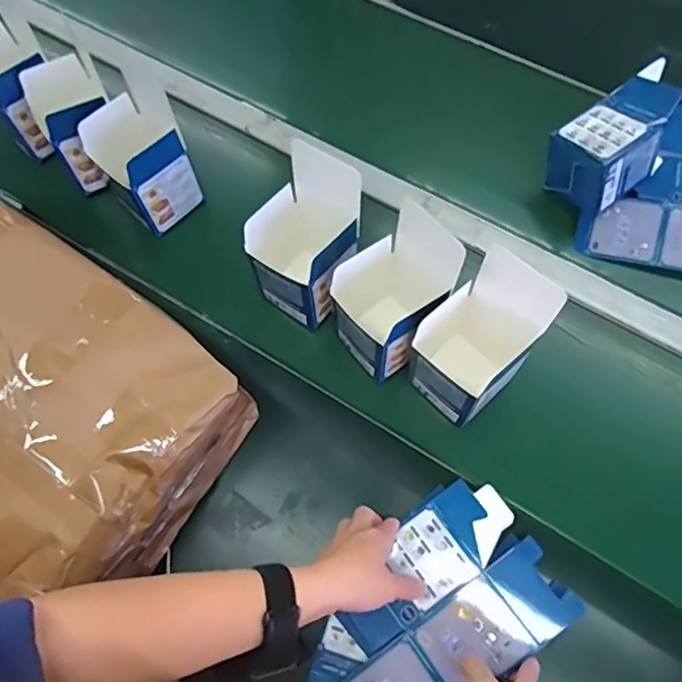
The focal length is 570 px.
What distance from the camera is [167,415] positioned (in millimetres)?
520

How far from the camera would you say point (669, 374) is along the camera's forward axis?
61.3 centimetres

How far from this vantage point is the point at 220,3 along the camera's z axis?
1.107 meters

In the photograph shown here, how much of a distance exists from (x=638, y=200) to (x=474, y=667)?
21.37 inches

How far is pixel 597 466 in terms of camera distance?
24.83 inches

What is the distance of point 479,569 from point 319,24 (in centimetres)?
104.1

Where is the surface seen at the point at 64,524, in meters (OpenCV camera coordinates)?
(-0.234, 0.156, 0.477)

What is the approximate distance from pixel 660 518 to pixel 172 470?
0.505 metres

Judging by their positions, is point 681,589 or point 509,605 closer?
point 509,605

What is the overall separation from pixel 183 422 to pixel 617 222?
1.763 ft

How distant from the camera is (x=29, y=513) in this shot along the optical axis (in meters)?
0.478

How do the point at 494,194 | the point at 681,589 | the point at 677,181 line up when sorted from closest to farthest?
the point at 681,589 < the point at 677,181 < the point at 494,194

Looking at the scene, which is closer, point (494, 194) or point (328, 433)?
point (328, 433)

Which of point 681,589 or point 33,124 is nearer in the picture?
point 681,589

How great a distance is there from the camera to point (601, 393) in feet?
2.096

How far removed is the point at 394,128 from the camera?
1.211 m

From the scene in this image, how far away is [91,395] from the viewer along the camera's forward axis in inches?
20.94

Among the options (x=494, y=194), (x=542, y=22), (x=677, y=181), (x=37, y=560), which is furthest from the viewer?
(x=494, y=194)

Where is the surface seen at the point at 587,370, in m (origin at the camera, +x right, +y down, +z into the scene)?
(0.281, 0.034, 0.644)

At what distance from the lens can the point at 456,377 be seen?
64.8 centimetres

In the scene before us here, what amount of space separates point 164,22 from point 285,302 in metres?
0.791

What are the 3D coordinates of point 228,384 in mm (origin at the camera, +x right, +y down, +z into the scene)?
(-104, 41, 524)

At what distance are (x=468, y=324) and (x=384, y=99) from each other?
71.3 cm
